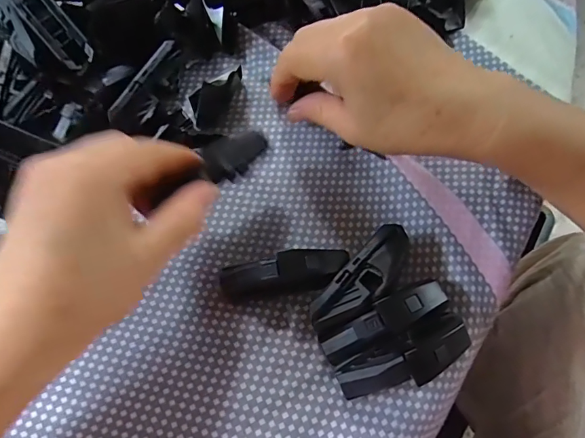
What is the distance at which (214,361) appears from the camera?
23.3cm

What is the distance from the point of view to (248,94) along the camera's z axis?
0.964ft

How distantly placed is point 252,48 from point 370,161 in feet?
0.381

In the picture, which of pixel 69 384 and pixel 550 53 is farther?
pixel 550 53

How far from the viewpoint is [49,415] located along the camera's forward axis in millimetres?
222

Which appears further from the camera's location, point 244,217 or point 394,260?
point 244,217

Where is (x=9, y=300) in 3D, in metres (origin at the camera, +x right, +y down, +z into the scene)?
(-0.100, 0.029, 0.153)

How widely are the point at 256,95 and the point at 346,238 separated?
11.6 cm

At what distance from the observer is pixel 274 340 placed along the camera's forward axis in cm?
23.7

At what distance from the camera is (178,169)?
8.54 inches

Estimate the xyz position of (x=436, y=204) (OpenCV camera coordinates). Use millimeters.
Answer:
(87, -9, 261)

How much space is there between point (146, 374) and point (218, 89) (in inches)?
6.84

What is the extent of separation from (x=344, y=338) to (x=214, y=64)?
0.205 meters

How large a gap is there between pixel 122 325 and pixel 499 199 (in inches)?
9.21

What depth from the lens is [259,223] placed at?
26.3 centimetres

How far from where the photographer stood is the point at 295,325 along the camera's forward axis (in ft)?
0.789

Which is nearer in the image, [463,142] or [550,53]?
[463,142]

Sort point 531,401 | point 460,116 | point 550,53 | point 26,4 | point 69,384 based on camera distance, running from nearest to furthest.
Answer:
point 460,116 → point 69,384 → point 26,4 → point 550,53 → point 531,401

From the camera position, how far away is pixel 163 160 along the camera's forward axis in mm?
208

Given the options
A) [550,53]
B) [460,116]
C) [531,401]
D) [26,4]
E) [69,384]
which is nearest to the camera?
[460,116]

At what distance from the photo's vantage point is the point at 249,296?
0.806 ft

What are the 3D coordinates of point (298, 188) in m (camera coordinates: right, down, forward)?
(0.004, -0.019, 0.269)

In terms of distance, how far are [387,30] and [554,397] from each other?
29.4cm
